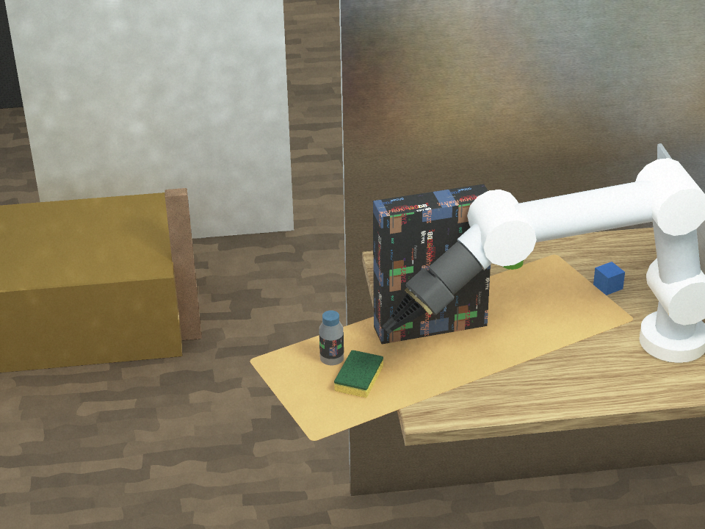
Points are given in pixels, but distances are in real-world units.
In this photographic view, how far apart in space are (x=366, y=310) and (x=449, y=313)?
0.630m

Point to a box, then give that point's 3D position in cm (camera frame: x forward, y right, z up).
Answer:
(416, 248), at (235.1, 11.2, 2.8)

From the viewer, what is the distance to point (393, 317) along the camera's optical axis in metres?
2.304

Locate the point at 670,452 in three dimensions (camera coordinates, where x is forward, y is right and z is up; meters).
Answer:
(3.453, 0.822, -0.487)

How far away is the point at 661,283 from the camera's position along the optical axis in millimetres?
2352

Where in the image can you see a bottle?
(331,339)

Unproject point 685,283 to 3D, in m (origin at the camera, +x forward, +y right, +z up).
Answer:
(2.311, 0.576, -0.034)

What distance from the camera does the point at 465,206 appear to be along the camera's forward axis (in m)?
2.327

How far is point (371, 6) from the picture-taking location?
263.8 cm

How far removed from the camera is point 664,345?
2.385 metres

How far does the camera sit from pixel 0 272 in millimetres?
3732

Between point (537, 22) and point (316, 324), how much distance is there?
1.523 metres

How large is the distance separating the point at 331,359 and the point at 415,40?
70.7 cm

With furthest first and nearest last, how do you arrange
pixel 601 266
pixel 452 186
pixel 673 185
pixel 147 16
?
pixel 147 16 → pixel 452 186 → pixel 601 266 → pixel 673 185

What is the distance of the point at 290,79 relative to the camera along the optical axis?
5289 mm

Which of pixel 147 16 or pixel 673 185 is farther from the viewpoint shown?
pixel 147 16

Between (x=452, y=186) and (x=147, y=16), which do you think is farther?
(x=147, y=16)

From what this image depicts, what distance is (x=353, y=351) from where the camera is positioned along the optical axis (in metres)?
2.400

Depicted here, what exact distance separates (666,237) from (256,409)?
5.495ft
